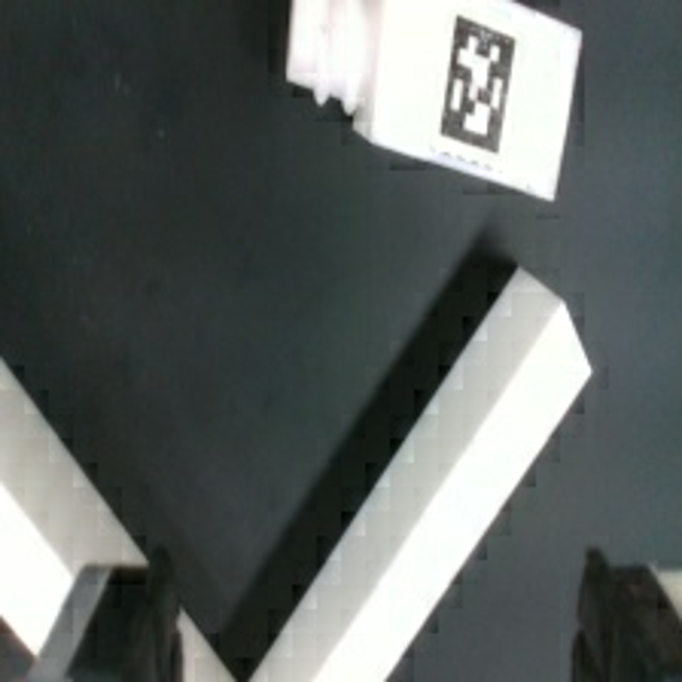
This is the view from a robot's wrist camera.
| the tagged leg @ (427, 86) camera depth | 0.15 m |
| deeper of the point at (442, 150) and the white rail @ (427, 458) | the white rail @ (427, 458) |
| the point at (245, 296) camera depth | 0.17 m |
